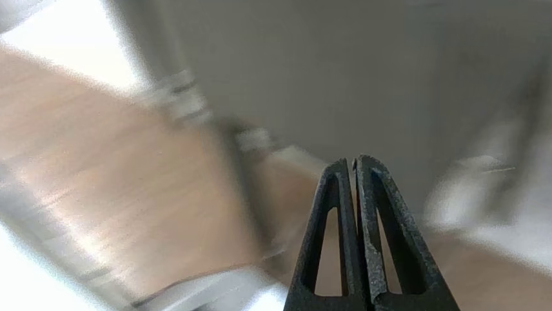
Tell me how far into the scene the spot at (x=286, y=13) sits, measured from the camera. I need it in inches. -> Roughly 12 inches from the viewpoint.
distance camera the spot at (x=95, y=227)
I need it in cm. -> Depth: 121 centimeters.
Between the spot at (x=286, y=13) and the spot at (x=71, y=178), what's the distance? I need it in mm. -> Looks like 1240 millimeters.
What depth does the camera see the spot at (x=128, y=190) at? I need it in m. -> 1.26 meters from the camera.
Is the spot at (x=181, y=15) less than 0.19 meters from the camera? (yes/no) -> No
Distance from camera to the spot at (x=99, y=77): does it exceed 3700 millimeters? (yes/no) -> No
